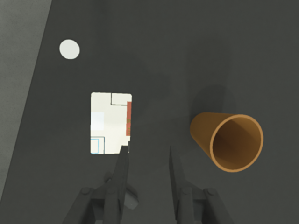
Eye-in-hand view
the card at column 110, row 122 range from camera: 26.5 centimetres
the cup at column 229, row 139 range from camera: 27.4 centimetres
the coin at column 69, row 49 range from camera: 23.8 centimetres
